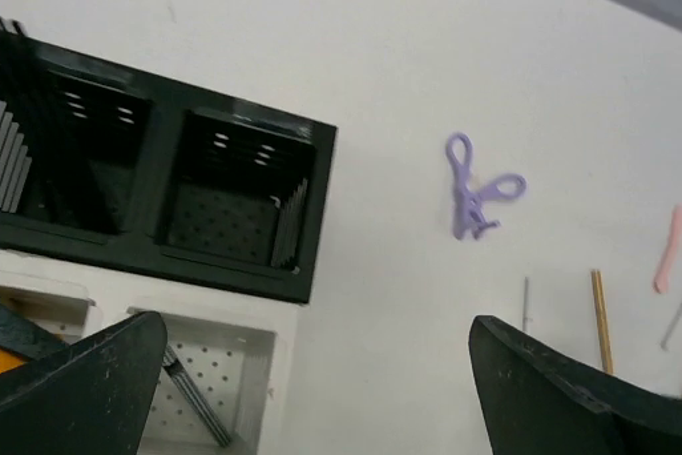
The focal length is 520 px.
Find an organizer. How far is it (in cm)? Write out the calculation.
Pixel: (80, 158)
Endpoints: (112, 268), (154, 75)
Apparent span = sqrt((154 - 112)**2 + (268 - 75)**2) = 198 px
Physical span ~ 10.4 cm
Depth = focal length * physical span / apparent span = 520 * 10.4 / 198 = 27.3 cm
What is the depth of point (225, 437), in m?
0.345
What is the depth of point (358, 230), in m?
0.434
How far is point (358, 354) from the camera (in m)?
0.417
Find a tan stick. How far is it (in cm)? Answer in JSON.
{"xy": [594, 274], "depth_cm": 49.9}
